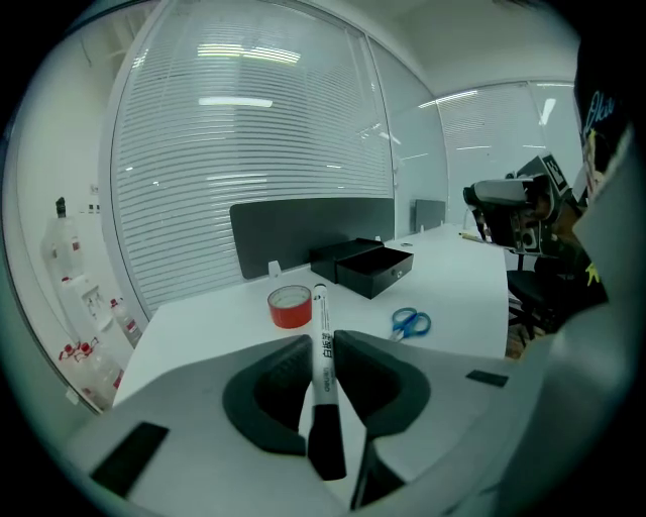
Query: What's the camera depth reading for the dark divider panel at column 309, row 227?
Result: 53.3 centimetres
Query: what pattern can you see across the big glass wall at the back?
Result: it has thin horizontal stripes that look like blinds.
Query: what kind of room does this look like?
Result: an office with glass walls
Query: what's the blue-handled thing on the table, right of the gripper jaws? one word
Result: scissors
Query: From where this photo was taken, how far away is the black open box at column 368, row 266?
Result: 50.5 centimetres
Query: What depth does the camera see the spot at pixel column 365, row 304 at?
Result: 32.6 centimetres
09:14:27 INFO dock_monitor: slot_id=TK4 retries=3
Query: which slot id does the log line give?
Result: TK4
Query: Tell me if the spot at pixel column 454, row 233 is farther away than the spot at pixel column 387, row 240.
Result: Yes
